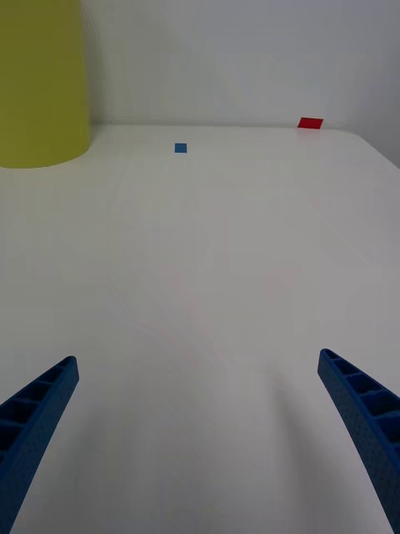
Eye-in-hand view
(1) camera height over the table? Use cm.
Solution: approximately 20.0cm
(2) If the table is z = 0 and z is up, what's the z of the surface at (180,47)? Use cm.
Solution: approximately 12.1cm
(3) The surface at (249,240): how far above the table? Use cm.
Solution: approximately 0.0cm
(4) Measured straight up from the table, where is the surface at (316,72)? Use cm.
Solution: approximately 9.4cm
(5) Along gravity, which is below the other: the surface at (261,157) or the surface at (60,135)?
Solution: the surface at (261,157)
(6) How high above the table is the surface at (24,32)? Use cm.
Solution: approximately 15.2cm
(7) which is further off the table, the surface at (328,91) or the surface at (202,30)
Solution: the surface at (202,30)
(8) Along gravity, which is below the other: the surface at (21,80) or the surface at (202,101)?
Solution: the surface at (202,101)
